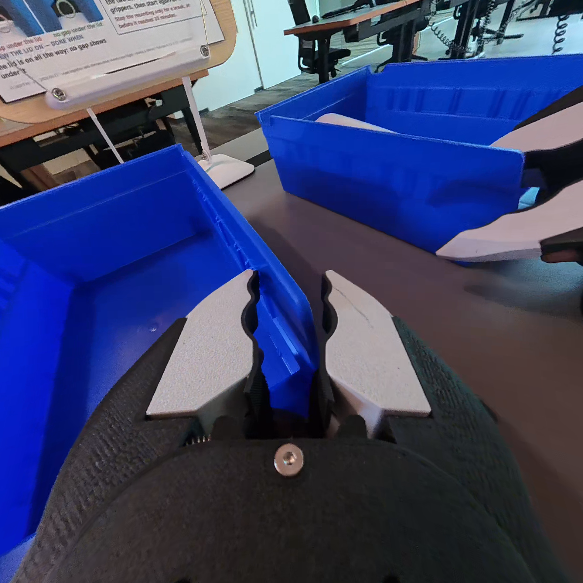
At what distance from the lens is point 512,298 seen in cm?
18.9

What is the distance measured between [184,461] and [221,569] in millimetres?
18

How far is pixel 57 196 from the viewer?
24.3 cm

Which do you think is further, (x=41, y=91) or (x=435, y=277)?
(x=41, y=91)

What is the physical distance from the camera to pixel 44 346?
8.68 inches

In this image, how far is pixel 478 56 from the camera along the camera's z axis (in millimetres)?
2951

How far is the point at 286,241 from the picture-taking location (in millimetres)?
288

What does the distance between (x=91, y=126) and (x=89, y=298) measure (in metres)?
1.52

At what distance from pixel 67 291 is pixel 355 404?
0.36m

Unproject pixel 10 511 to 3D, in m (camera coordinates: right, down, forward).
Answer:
(-0.162, 0.127, 0.141)

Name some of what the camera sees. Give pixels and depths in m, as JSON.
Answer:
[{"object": "dark tabletop", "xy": [394, 299], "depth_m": 0.208}, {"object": "instruction sheet", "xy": [104, 47], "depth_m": 0.290}]

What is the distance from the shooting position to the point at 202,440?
6.5 centimetres

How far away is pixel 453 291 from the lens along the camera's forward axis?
0.20 m

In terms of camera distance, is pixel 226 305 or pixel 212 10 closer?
pixel 226 305

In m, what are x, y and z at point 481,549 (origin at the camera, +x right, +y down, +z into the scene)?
(0.030, 0.041, 0.039)

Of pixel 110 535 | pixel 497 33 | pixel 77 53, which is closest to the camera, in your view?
pixel 110 535

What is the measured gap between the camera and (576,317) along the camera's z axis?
0.561ft

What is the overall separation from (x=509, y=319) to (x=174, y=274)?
315 millimetres
